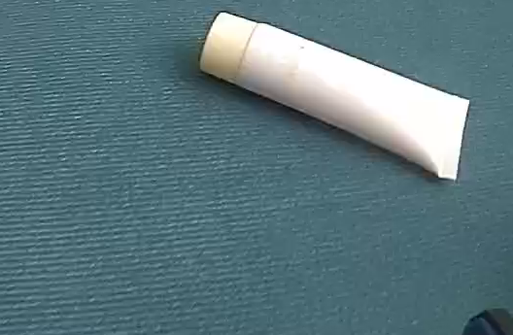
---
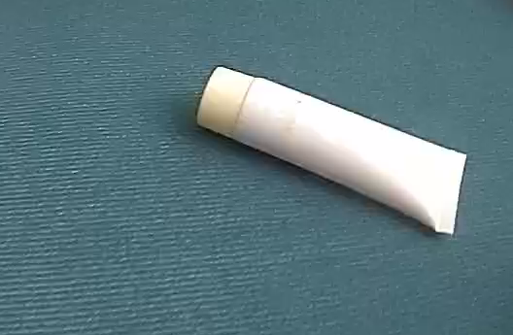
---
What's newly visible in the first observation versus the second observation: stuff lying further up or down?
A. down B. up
A. down
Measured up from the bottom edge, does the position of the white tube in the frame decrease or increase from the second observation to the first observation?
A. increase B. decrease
A. increase
